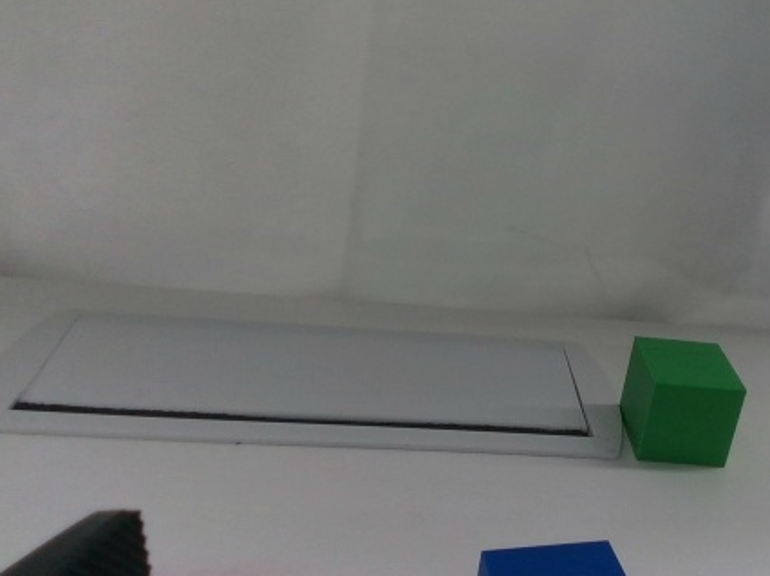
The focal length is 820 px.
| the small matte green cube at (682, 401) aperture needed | 6.4 cm. |
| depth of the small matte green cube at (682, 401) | 42.6 cm. |
